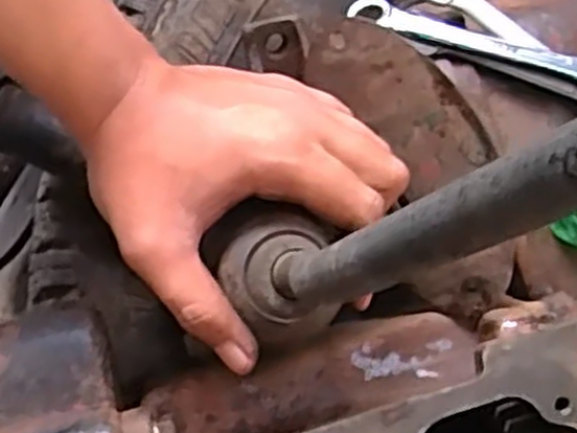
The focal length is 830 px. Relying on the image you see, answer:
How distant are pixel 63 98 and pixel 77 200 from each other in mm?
183

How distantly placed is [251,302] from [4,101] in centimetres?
24.1

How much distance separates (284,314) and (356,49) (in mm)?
138

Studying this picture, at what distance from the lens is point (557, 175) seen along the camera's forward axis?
0.459ft

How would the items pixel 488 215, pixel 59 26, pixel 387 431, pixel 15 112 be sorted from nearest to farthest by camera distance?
pixel 488 215
pixel 59 26
pixel 387 431
pixel 15 112

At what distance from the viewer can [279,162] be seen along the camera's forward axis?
329 millimetres

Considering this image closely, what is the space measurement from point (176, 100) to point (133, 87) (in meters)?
0.019

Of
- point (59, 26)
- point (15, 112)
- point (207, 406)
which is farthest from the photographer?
point (15, 112)

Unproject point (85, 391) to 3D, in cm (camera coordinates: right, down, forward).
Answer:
(-9.0, 7.7, 37.7)

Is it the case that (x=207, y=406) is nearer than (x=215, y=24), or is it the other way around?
(x=207, y=406)

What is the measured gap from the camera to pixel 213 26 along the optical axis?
55.5 cm

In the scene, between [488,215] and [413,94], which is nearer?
[488,215]

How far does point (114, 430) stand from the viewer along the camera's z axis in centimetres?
36.3

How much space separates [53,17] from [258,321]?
0.477 ft

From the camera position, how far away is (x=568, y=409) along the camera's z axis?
1.204 ft

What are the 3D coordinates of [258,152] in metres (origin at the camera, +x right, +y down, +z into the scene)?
(-0.012, -0.026, 0.330)

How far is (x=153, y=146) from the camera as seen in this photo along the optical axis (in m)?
0.340

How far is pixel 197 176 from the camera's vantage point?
0.336 meters

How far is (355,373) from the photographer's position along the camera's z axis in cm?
40.2

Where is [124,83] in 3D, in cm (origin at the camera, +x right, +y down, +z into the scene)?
(-6.8, -5.6, 34.5)

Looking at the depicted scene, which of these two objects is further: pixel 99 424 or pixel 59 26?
pixel 99 424

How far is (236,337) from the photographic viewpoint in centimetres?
34.0

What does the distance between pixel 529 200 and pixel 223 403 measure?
271mm
